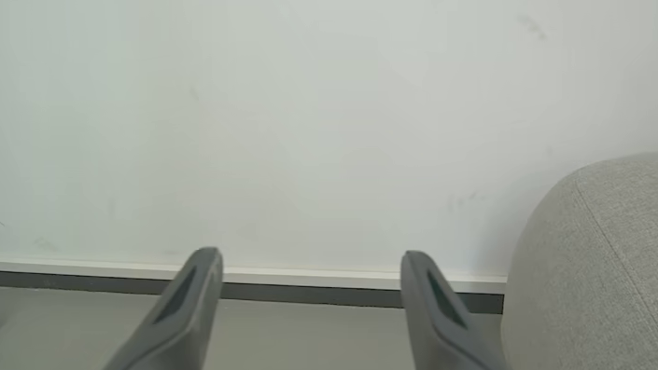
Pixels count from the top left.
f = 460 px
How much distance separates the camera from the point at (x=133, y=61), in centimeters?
Close to 63.9 centimeters.
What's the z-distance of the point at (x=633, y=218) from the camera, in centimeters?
Maybe 35.4 centimeters.
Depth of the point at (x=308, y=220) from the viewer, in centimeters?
Close to 71.4 centimeters.
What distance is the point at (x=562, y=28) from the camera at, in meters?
It's about 0.533 meters away.
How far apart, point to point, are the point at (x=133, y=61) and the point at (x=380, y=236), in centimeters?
That's roughly 43.4 centimeters.
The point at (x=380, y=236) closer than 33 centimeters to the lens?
no
